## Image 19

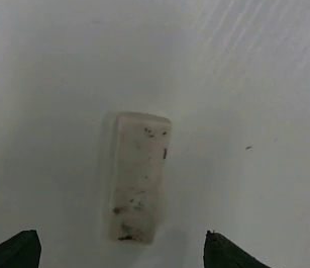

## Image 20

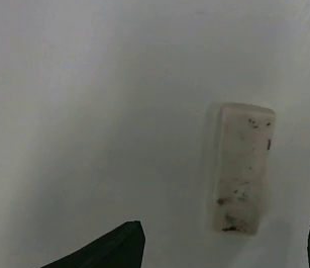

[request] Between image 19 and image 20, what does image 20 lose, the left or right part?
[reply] Right.
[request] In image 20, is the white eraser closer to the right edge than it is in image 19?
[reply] Yes.
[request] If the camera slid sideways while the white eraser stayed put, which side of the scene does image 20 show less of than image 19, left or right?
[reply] Right.
